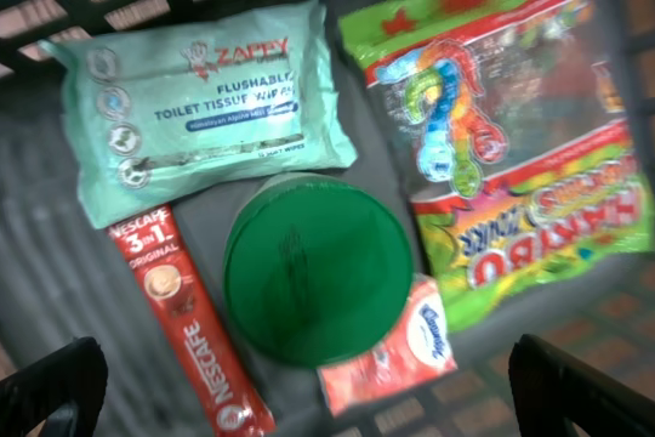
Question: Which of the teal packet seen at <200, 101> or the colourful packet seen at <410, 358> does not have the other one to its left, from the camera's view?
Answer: The teal packet

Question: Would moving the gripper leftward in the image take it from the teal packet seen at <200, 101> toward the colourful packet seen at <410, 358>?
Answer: No

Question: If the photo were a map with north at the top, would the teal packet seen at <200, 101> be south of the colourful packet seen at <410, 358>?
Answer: No

